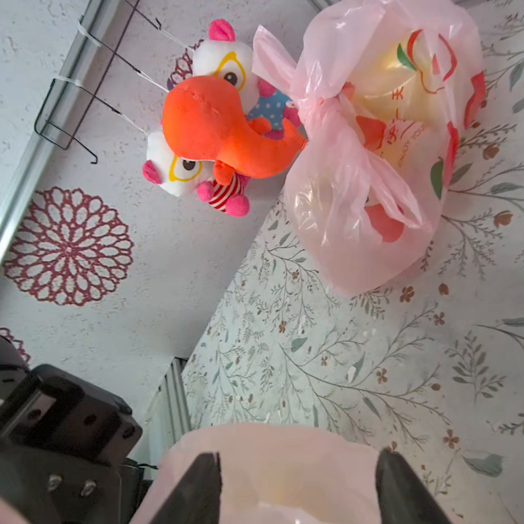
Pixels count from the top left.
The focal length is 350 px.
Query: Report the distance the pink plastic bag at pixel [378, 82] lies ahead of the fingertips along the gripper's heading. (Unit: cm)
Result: 33.8
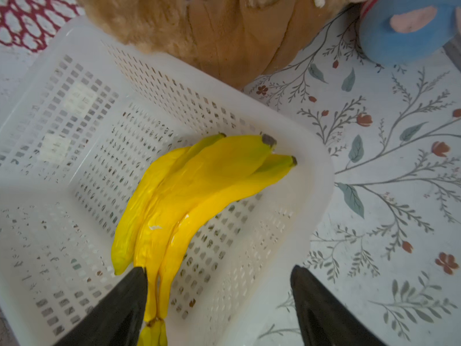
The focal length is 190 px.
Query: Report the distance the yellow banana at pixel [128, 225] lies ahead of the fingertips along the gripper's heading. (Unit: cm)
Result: 11.1
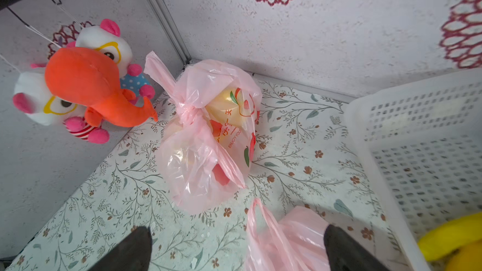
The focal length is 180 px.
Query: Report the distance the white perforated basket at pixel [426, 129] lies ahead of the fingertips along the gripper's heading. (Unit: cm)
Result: 24.1
